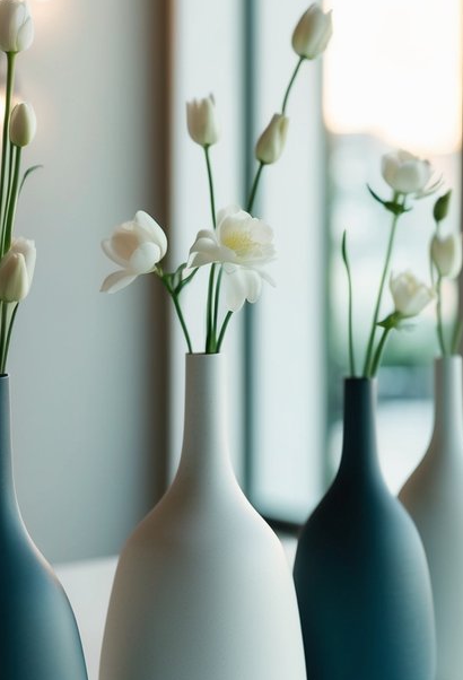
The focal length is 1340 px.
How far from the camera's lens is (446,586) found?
3.43ft

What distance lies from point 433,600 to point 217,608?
0.85 ft

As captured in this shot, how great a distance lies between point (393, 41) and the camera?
9.74ft

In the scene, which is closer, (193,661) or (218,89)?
(193,661)

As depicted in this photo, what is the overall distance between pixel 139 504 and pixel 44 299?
56cm

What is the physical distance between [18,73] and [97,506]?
994 mm

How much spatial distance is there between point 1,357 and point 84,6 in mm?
2367

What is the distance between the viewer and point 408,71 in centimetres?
294

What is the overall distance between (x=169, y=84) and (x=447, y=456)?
2195mm

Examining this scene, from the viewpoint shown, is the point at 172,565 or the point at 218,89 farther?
the point at 218,89

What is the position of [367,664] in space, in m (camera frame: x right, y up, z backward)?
(0.09, -0.23, -0.94)

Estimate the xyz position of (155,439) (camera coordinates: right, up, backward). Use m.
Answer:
(-0.18, -0.24, -3.20)

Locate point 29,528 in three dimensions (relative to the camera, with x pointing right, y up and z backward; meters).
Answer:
(-0.44, -0.41, -2.94)

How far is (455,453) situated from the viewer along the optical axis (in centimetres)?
108

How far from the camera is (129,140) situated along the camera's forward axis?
122 inches

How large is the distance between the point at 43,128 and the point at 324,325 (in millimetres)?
843

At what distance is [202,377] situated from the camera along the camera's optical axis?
0.85m

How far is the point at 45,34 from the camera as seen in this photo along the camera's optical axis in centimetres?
294

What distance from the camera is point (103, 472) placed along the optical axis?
10.2 feet

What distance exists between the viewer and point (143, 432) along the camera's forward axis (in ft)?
10.4

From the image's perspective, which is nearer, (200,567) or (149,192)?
(200,567)
